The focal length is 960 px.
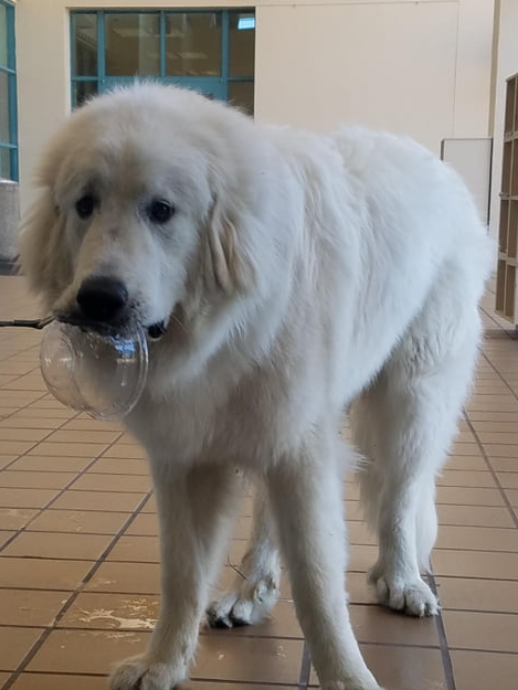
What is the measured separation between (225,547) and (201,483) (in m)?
0.18

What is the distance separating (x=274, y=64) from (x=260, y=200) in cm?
1551

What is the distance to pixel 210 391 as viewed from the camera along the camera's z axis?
75.0 inches

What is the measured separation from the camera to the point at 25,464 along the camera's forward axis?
12.9 feet

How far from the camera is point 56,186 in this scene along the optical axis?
1.85m

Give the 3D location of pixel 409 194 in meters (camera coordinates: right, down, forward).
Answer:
(0.39, -0.39, 2.49)

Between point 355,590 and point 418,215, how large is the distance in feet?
3.56

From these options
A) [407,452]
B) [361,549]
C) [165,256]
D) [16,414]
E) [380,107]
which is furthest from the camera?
[380,107]

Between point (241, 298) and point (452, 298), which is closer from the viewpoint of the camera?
point (241, 298)

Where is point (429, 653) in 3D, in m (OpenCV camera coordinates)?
(0.42, 0.76, 2.34)

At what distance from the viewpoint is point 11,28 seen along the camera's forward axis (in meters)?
17.2

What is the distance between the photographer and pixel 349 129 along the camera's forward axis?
2628 millimetres

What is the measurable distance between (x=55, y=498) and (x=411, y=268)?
169 centimetres

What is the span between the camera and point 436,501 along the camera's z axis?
3.50m

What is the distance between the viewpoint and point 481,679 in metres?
2.20

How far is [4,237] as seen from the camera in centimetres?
1410

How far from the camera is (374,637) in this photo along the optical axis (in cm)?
244

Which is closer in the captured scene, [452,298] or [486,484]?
[452,298]

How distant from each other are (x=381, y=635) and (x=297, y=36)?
50.2 feet

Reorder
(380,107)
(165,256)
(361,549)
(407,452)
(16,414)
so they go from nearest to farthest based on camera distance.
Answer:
(165,256), (407,452), (361,549), (16,414), (380,107)

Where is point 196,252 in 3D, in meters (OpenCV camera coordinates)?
(-0.12, -0.17, 1.79)

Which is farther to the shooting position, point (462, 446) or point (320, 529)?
point (462, 446)

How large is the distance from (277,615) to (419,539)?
0.48 m
